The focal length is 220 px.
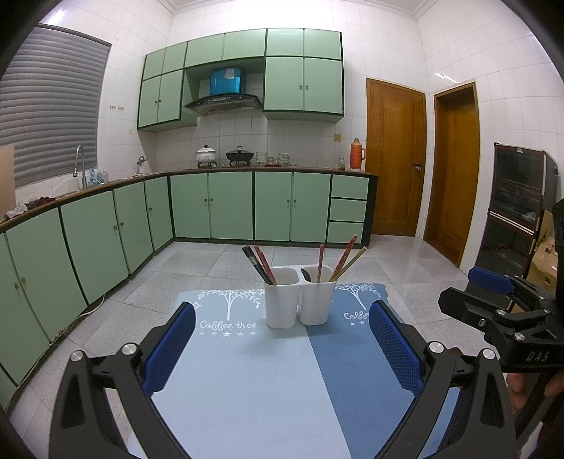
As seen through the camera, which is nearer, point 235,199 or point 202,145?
point 235,199

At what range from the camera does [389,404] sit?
256mm

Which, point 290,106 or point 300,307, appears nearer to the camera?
point 300,307

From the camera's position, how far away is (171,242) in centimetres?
222.1

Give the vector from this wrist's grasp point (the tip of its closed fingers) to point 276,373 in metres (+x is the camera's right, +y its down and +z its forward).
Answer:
(-0.010, 0.209, 0.212)

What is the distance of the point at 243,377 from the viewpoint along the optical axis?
330 mm

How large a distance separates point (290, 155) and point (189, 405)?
8.165ft

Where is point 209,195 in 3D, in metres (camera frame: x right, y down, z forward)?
(-0.726, -0.452, 2.070)

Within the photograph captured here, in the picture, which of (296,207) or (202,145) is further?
(202,145)

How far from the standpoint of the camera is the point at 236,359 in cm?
36.8

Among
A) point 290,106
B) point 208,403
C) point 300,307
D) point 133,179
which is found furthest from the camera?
point 290,106

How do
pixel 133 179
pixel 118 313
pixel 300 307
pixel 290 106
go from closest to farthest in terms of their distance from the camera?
pixel 300 307
pixel 118 313
pixel 133 179
pixel 290 106

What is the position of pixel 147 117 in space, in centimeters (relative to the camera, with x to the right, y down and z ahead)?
(-156.9, -143.3, 185.2)

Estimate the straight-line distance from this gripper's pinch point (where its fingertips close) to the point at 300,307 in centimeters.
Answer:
37.4

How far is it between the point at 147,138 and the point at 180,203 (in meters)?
1.11

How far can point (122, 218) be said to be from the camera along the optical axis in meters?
1.33

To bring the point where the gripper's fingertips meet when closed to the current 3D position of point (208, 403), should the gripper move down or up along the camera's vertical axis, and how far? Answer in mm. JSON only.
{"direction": "down", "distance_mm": 234}

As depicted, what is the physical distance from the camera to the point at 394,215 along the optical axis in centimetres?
258.7

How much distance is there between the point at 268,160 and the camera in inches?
81.34

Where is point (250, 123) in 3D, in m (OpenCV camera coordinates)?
(-0.370, -1.381, 2.270)

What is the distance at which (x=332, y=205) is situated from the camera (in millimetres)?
2037

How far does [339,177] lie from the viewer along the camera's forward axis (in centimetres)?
193.3

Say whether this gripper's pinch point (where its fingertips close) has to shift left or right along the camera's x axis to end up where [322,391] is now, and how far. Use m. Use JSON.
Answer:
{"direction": "right", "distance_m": 0.070}

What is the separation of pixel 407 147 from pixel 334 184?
1.33 m

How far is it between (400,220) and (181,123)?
303.4 centimetres

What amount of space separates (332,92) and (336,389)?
7.362 feet

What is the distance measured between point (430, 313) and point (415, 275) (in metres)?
0.55
